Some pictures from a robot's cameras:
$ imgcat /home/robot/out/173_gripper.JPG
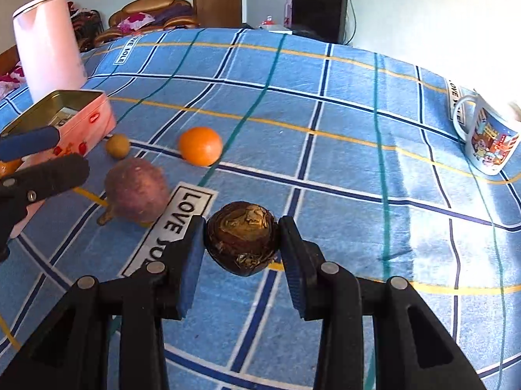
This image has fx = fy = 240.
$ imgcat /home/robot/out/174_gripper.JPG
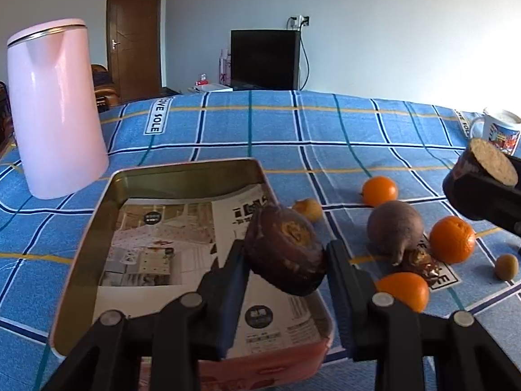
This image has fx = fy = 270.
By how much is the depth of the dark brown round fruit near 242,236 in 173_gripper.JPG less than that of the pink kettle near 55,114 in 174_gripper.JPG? 12.5 cm
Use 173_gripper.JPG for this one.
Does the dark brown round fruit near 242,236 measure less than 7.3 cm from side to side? yep
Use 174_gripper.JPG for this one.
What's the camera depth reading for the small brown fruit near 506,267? approx. 18.4 cm
